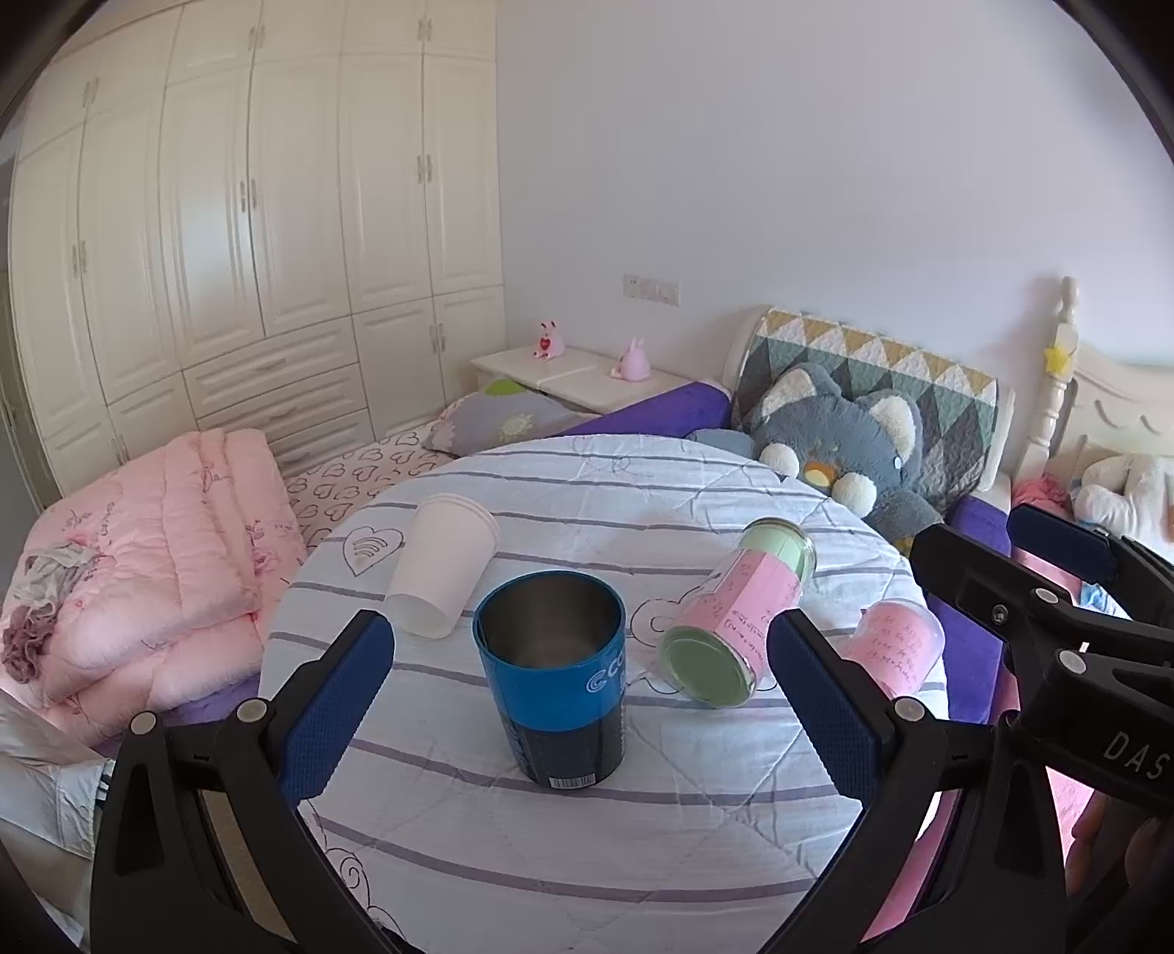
Were both items moved onto the same ray from the camera without changing their distances, which would be the occluded one, the small pink cup at (899, 641) or the white paper cup at (450, 544)?
[a] the white paper cup
[b] the small pink cup
Answer: a
Spin the picture a full turn in its own plane. Which side of the white paper cup at (450, 544) is the small pink cup at (899, 641) on then, right or left?
[a] left
[b] right
Answer: b
Should a person facing the camera turn left to look at the small pink cup at (899, 641)?
[a] no
[b] yes
Answer: b
